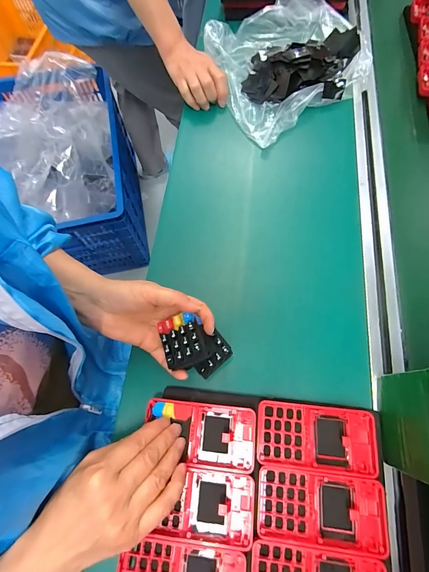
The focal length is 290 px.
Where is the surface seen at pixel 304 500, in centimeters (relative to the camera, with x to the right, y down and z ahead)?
(9.2, 21.8, 30.9)

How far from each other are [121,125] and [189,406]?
1233 mm

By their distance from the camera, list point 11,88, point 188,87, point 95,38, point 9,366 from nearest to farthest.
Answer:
point 9,366
point 188,87
point 95,38
point 11,88

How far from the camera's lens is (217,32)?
507 mm

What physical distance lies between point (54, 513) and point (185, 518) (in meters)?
0.13

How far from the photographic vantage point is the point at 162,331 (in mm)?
332

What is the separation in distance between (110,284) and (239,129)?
0.36 m

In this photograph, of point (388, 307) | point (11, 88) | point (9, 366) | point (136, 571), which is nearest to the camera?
point (9, 366)

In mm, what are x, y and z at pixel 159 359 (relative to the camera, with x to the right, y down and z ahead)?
(-64, 83, 340)

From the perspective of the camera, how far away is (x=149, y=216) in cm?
143.3

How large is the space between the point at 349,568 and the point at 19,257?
430 millimetres

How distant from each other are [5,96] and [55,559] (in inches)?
56.83

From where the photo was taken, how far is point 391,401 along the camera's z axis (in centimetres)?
32.6

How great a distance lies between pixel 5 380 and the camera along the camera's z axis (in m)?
0.24

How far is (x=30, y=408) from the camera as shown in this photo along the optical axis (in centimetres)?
26.8

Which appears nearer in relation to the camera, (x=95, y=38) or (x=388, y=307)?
(x=388, y=307)

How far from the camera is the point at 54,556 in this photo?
9.90 inches

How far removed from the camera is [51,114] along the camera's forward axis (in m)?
1.09

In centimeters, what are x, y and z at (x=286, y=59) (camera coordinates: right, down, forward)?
(12.3, -39.0, 48.3)

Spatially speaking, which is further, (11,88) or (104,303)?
(11,88)

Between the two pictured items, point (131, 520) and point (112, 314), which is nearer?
point (131, 520)

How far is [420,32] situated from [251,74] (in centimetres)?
34.9

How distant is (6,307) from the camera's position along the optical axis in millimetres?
206
